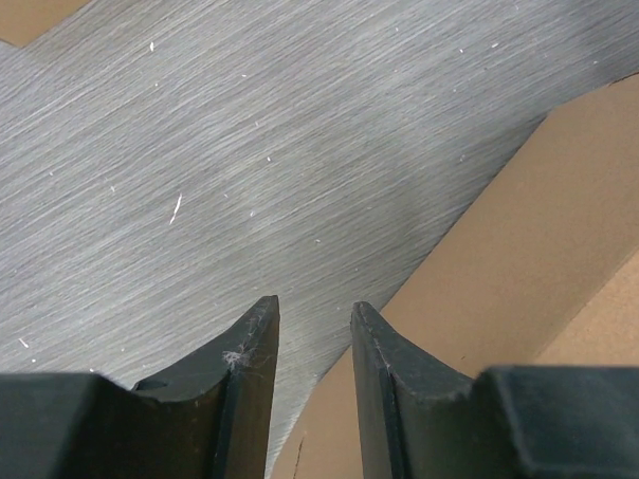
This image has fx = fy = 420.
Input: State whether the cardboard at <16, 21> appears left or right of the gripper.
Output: left
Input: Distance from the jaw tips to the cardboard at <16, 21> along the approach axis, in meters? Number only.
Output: 0.237
